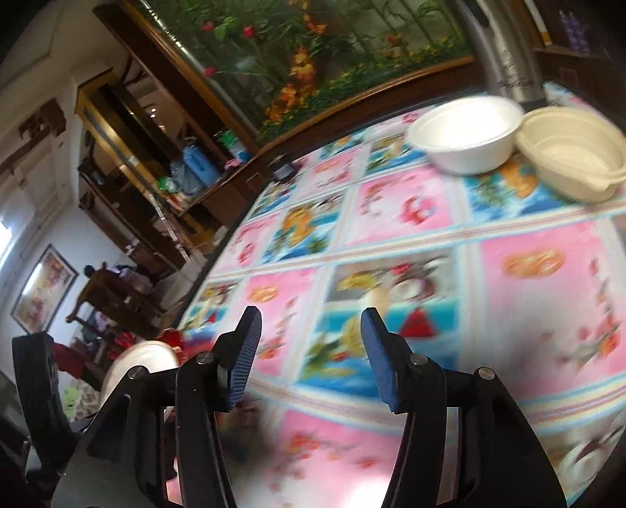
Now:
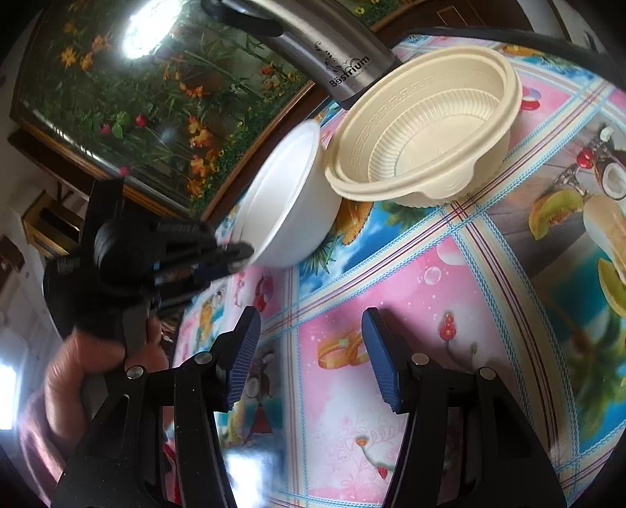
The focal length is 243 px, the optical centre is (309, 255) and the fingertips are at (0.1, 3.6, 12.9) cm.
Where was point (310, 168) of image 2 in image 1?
[517, 127]
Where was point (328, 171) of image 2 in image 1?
[522, 135]
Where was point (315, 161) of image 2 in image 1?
[519, 125]
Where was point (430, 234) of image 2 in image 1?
[580, 214]
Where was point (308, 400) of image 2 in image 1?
[494, 302]
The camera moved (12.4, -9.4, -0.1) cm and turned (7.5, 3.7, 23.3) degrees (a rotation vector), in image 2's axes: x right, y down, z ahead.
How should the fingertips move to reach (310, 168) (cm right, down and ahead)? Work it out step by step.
In image 1: (517, 127)
Lens distortion: too large to triangulate
Depth ≈ 15.1 cm
Right of the camera ≈ 0.1 cm
Down from the camera ≈ -5.7 cm
From the fingertips = (right, down, depth) - fingertips = (0.1, -5.7, 15.1) - (0.1, 3.6, 12.9) = (0.0, -9.3, 2.2) cm
Would closing now pinch that exact spot? no
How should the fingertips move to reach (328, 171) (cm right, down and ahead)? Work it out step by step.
In image 1: (522, 135)
Lens distortion: too large to triangulate
Depth ≈ 14.6 cm
Right of the camera ≈ 1.2 cm
Down from the camera ≈ -5.3 cm
From the fingertips = (right, down, depth) - fingertips = (1.2, -5.3, 14.6) - (0.1, 3.6, 12.9) = (1.1, -8.9, 1.7) cm
Would closing now pinch that exact spot? no
